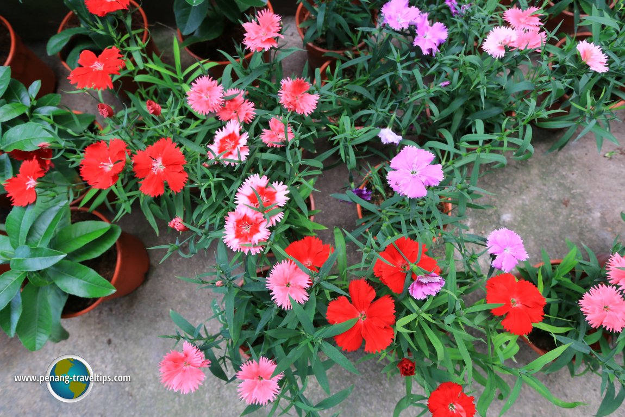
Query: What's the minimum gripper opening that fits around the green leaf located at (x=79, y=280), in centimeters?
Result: Approximately 2.7cm.
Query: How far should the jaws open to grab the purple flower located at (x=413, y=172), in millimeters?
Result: Approximately 39mm.
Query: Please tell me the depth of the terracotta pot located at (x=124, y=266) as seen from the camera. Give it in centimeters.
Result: Approximately 45.8cm.
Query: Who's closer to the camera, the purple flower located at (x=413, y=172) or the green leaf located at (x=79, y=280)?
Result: The purple flower.
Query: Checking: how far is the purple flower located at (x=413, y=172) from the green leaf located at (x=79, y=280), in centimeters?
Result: Approximately 29.4cm.
